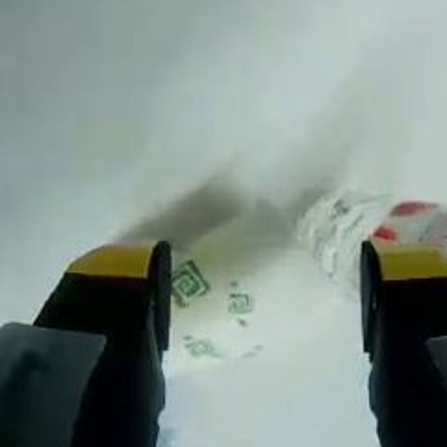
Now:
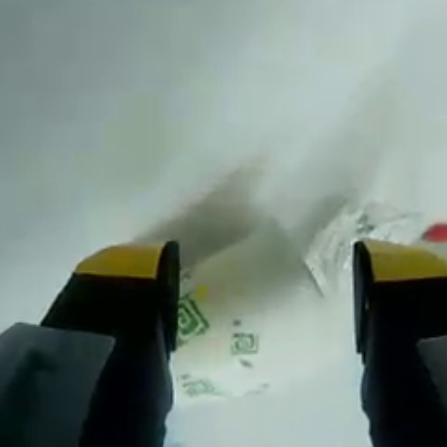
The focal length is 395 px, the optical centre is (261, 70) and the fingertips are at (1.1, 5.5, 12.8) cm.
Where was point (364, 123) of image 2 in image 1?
[342, 122]
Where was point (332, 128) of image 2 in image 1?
[311, 126]
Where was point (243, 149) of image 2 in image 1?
[230, 144]
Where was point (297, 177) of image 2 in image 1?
[279, 170]
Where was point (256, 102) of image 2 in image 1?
[242, 103]
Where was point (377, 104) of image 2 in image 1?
[353, 107]
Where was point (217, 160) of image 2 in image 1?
[203, 156]
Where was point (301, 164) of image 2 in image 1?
[283, 158]
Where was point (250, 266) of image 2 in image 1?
[243, 237]
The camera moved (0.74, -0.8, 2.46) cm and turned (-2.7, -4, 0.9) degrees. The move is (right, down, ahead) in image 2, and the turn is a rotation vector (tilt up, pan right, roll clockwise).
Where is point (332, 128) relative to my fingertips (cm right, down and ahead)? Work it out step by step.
Same point in image 1: (311, 126)
Lens distortion: small
Without the rotation = (311, 126) rotated by (2.7, 4, -0.9) degrees = (340, 107)
Disparity in y = 107 - 128 = -21 px
Pixels from centre = 107 - 70 = 37 px
Depth = (focal length · move down - pixels from centre · move ahead) / disparity = (395 · (-0.8) - 37 · 2.46) / (-21) = (-316 - 91.02) / (-21) = -407.02 / (-21) = 19.4 cm
Right of the camera = (x - centre x) · depth / focal length = (332 - 261) · 19.4 / 395 = 3.5 cm
Down from the camera = (y - centre y) · depth / focal length = (128 - 70) · 19.4 / 395 = 2.8 cm
From the fingertips = (right, down, depth) - fingertips = (3.5, 2.8, 19.4) - (1.1, 5.5, 12.8) = (2.4, -2.7, 6.6) cm
Between the fingers? no
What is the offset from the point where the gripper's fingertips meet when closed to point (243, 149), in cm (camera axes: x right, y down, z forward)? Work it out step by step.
Same point in image 1: (230, 144)
Lens distortion: small
Without the rotation = (230, 144) rotated by (2.7, 4, -0.9) degrees = (259, 125)
Disparity in y = 125 - 149 = -24 px
Pixels from centre = 125 - 70 = 55 px
Depth = (focal length · move down - pixels from centre · move ahead) / disparity = (395 · (-0.8) - 55 · 2.46) / (-24) = (-316 - 135.3) / (-24) = -451.3 / (-24) = 18.8 cm
Right of the camera = (x - centre x) · depth / focal length = (243 - 261) · 18.8 / 395 = -0.9 cm
Down from the camera = (y - centre y) · depth / focal length = (149 - 70) · 18.8 / 395 = 3.8 cm
From the fingertips = (right, down, depth) - fingertips = (-0.9, 3.8, 18.8) - (1.1, 5.5, 12.8) = (-2.0, -1.7, 6.0) cm
Between the fingers? no
